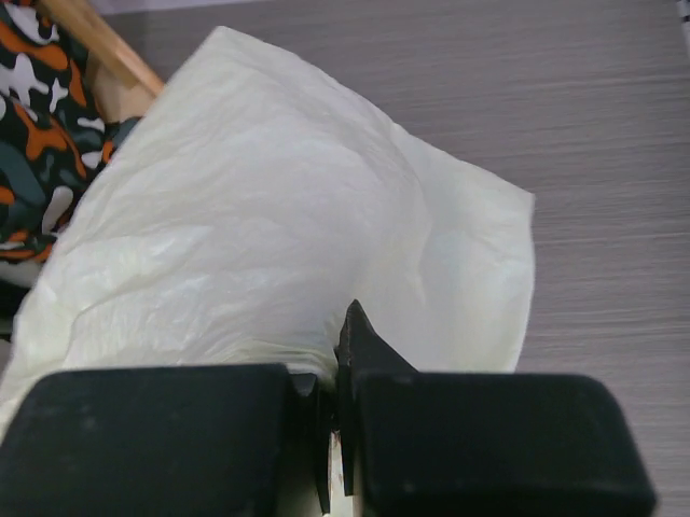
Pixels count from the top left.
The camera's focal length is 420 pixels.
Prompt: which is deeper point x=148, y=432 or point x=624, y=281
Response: Point x=624, y=281.

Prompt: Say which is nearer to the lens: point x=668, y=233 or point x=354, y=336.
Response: Point x=354, y=336.

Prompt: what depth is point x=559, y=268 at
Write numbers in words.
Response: Forty-one centimetres.

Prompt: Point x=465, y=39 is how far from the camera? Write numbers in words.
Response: Forty-eight centimetres.

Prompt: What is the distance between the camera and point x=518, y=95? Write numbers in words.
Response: Forty-six centimetres.

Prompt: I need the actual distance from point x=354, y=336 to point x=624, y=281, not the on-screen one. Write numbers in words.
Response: Forty centimetres.

